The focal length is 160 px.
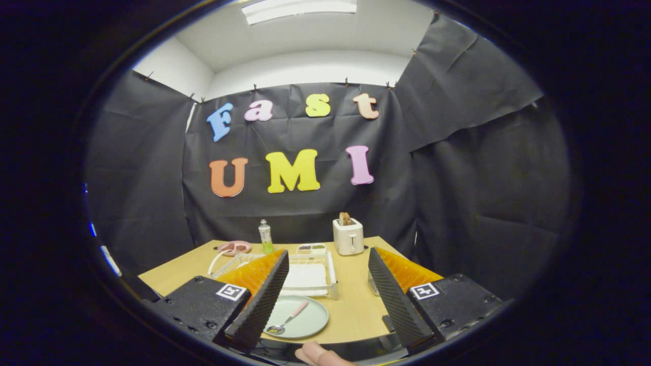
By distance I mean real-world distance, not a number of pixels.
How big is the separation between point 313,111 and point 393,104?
674 mm

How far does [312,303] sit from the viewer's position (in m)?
0.336

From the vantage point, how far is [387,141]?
1120mm

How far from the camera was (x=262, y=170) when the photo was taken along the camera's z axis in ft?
3.354

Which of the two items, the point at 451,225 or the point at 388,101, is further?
the point at 388,101

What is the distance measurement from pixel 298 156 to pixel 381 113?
75.2 cm

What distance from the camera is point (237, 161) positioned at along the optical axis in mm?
1002

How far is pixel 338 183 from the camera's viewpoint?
1.067m

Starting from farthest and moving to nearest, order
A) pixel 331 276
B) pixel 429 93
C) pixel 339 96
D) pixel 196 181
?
pixel 339 96
pixel 196 181
pixel 429 93
pixel 331 276

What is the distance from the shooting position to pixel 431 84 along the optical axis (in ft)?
2.031

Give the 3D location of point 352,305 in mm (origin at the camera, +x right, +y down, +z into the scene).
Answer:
(59, 368, 322)

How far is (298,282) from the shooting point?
0.454 metres

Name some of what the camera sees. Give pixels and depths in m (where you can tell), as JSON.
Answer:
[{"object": "wooden table", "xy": [356, 305], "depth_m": 0.323}, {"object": "pink dish", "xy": [234, 247], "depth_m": 0.766}, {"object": "small container", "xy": [311, 248], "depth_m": 0.813}, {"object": "pale green plate", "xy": [305, 320]}, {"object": "clear dish rack", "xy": [310, 277]}, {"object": "clear basket", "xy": [374, 284]}]

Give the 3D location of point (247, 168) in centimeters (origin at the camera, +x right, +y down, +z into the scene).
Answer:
(-56.3, -14.9, 100.9)

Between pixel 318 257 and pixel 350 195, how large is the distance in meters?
0.528

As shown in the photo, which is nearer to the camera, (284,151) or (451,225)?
(451,225)

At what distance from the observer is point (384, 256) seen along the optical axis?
4.86 inches

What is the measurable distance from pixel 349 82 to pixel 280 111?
668 mm
